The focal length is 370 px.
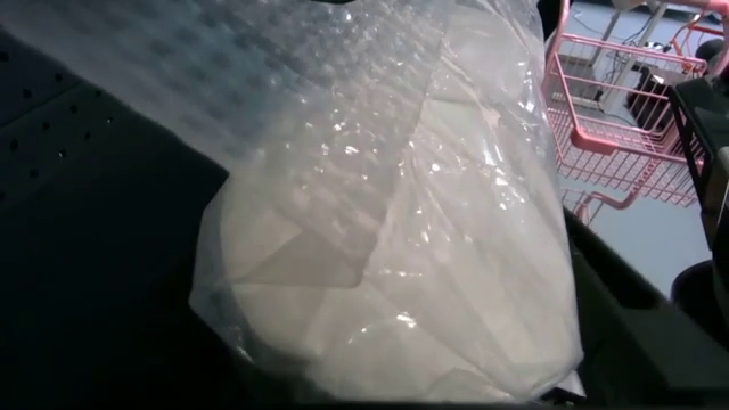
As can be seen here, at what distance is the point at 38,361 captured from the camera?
0.201 m

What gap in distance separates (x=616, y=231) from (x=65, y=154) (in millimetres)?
1710

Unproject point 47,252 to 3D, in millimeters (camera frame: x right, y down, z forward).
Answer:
(-205, 27, 243)

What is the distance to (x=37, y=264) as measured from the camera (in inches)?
9.27

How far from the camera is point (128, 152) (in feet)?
1.007

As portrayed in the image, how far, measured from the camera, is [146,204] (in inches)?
11.08

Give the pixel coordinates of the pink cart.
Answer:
[621,114]

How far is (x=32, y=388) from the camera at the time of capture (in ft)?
0.633

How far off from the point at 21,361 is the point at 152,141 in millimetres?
182

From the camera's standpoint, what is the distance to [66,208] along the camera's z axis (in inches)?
10.46

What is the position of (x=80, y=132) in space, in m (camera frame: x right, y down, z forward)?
(-0.218, -0.060, 0.287)

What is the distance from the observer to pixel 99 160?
0.972 ft

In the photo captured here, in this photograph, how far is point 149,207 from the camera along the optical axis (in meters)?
0.280

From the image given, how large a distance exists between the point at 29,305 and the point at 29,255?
0.125ft
